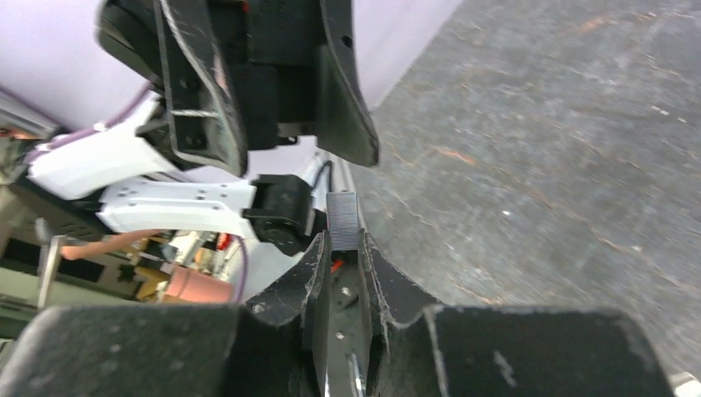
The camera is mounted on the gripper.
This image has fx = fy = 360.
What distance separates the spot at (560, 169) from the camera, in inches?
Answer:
11.8
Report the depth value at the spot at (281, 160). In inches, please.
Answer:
30.5
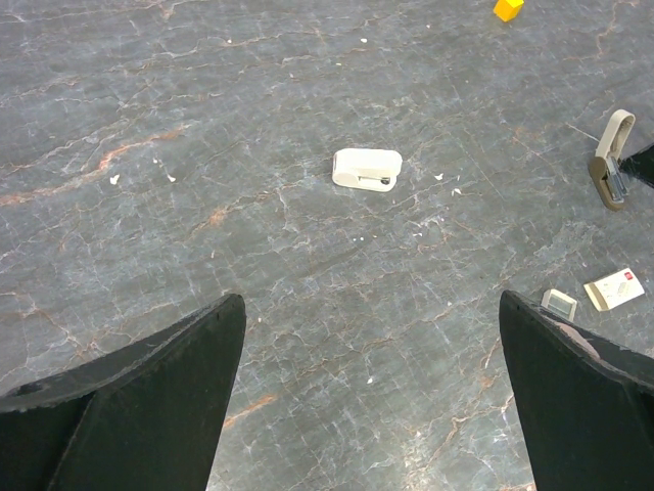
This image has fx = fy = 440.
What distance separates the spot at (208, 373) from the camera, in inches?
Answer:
4.7
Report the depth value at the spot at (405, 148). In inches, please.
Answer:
18.8
